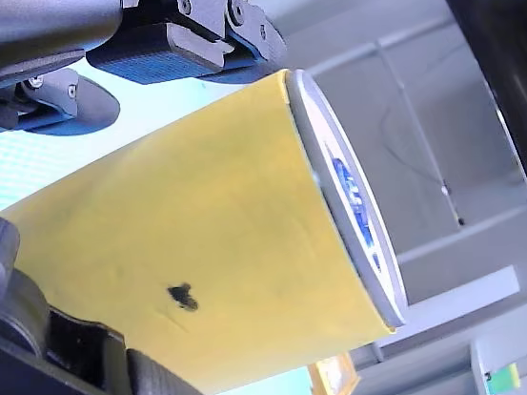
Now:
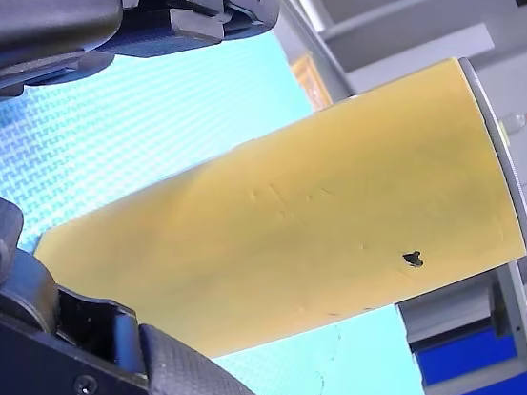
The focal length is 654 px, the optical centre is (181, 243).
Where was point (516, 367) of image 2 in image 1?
out of view
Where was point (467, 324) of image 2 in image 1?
out of view
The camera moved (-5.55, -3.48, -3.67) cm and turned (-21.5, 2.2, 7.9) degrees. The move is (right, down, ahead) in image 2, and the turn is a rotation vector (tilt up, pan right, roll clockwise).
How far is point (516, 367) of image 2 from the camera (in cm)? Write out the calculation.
In image 1: out of view, so can't triangulate
Depth by eye ≈ 168.0 cm
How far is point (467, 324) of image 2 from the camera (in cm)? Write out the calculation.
In image 1: out of view, so can't triangulate
Depth by eye ≈ 247.0 cm
